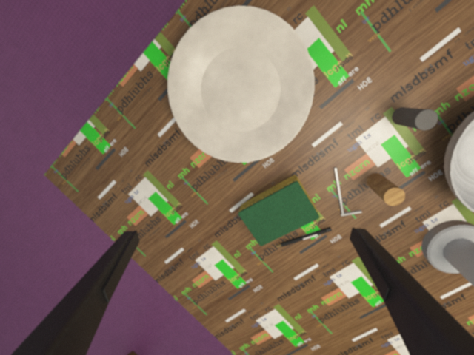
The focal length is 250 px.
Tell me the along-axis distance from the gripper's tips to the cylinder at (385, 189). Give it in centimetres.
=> Approx. 20.8 centimetres
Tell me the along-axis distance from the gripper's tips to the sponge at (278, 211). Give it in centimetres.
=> Approx. 24.3 centimetres
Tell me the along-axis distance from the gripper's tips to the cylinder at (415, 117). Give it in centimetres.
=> Approx. 22.3 centimetres
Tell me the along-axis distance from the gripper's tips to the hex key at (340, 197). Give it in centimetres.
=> Approx. 26.5 centimetres
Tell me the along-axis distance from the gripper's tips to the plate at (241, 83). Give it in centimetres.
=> Approx. 31.9 centimetres
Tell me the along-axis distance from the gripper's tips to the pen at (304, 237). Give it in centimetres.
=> Approx. 25.5 centimetres
